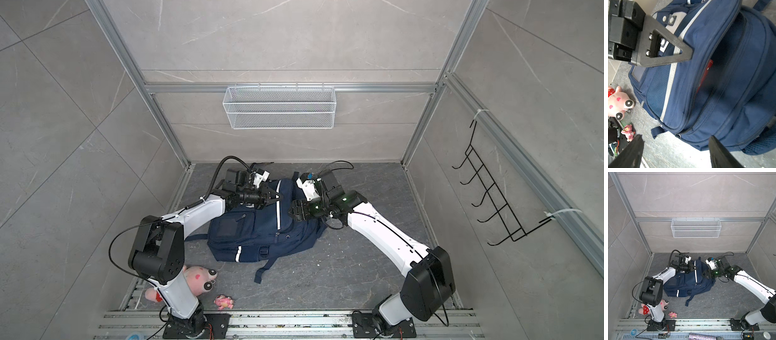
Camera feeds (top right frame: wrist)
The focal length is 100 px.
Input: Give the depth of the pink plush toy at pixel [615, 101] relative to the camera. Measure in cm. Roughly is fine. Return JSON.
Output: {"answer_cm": 35}
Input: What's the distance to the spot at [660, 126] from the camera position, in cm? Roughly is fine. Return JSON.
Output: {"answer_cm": 33}
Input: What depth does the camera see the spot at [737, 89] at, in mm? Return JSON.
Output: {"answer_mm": 153}
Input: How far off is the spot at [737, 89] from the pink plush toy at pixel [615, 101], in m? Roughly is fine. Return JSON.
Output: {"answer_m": 0.43}
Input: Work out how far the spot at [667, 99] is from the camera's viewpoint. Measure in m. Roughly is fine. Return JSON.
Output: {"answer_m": 0.16}
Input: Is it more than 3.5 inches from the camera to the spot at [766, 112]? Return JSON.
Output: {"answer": true}
